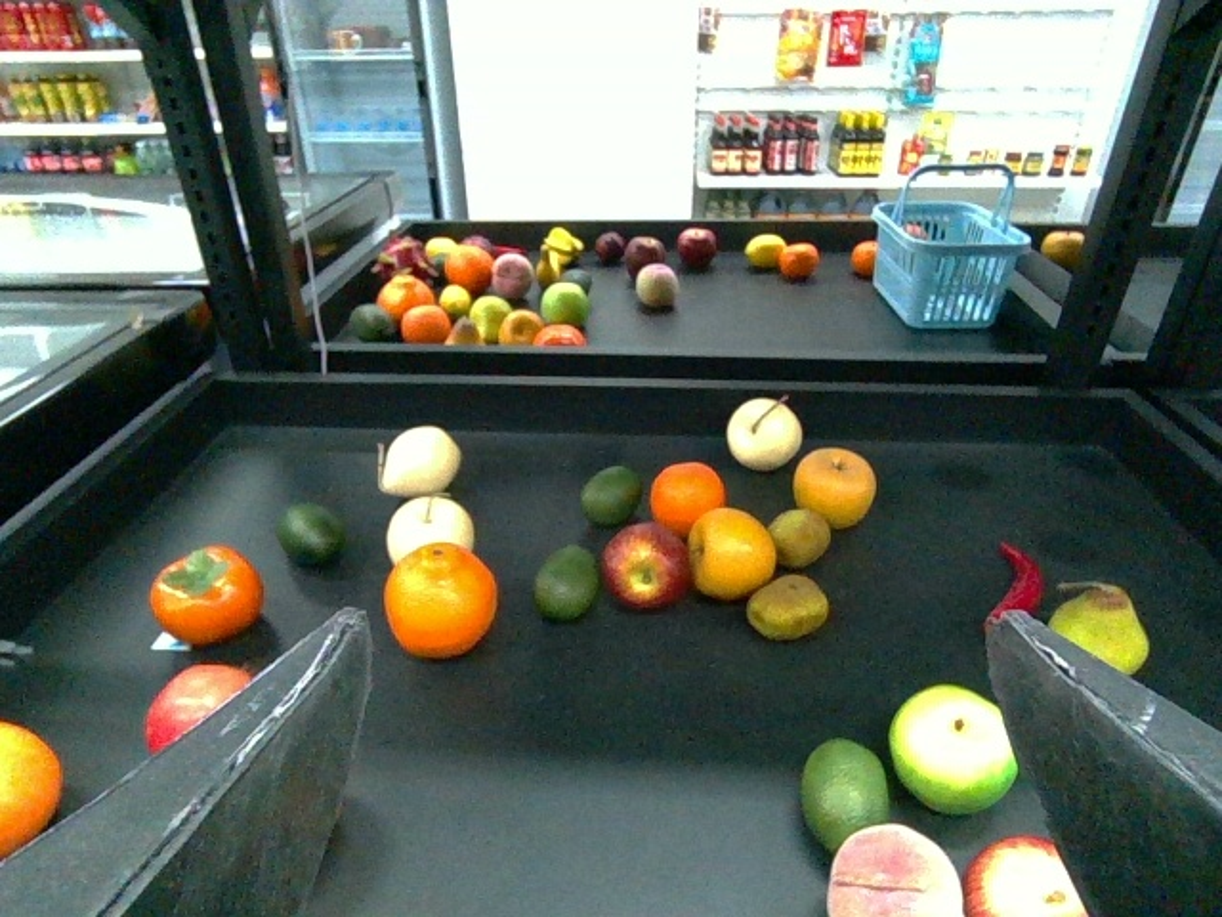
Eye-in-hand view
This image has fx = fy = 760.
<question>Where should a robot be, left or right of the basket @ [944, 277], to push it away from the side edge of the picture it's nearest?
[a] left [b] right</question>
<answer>b</answer>
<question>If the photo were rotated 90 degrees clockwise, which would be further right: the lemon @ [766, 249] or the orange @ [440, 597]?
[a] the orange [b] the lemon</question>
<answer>b</answer>
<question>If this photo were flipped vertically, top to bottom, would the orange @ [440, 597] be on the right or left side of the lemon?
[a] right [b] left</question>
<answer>b</answer>
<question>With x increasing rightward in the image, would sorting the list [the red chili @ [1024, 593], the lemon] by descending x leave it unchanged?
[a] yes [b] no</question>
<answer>a</answer>
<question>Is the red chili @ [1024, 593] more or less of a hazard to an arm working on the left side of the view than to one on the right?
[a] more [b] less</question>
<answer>b</answer>
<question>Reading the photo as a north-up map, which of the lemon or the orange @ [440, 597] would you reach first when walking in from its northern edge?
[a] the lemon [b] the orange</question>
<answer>a</answer>
